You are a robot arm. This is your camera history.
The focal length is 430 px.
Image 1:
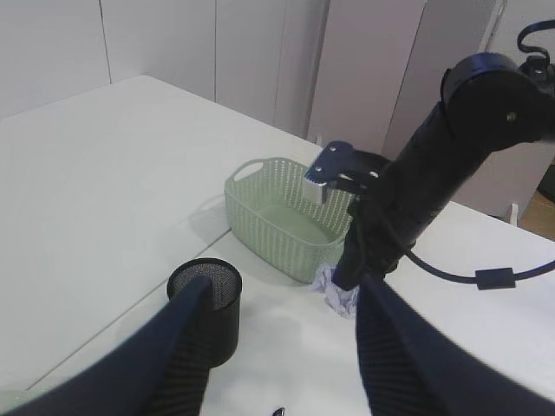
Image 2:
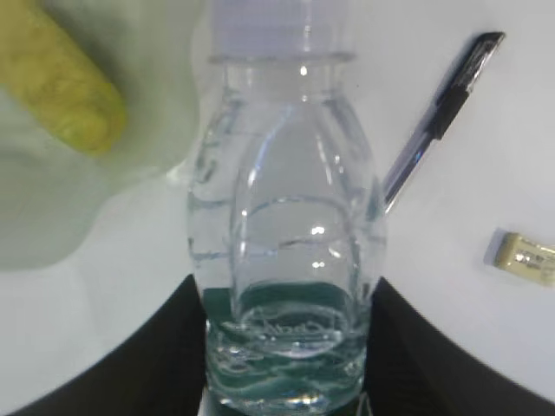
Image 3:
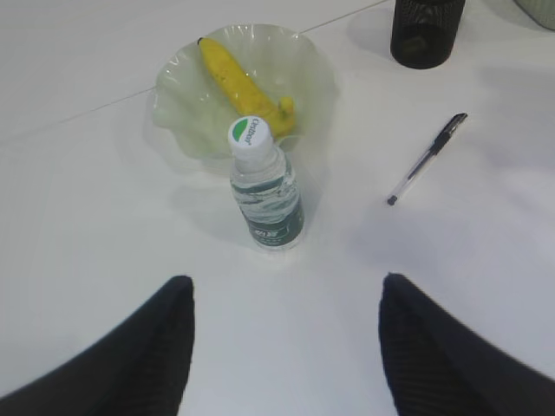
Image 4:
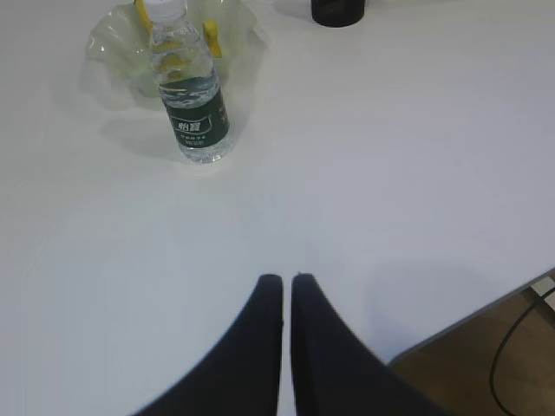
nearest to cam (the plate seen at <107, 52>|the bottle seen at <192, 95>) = the bottle
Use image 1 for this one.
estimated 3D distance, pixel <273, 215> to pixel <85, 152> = 0.406 m
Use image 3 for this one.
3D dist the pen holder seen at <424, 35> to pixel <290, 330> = 0.376 m
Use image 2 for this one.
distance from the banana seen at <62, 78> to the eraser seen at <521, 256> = 0.251 m
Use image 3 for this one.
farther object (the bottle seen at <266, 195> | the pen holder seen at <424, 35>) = the pen holder
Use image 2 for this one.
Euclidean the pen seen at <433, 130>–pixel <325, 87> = 0.066 m
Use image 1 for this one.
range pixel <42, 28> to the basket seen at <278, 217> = 0.647 m
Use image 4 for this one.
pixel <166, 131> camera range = 0.512 m
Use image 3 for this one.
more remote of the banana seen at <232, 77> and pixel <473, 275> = the banana seen at <232, 77>
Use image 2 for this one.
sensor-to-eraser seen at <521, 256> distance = 0.245 m
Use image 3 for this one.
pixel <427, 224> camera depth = 0.453 m
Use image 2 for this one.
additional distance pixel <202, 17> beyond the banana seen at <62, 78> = 0.049 m
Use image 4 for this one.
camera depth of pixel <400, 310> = 0.352 m
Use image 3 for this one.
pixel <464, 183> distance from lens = 0.471 m
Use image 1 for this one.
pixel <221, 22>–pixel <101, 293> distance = 1.033 m
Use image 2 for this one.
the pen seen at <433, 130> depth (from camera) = 0.239 m
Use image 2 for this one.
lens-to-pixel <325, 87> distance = 0.229 m
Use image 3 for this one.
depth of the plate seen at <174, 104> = 0.533 m
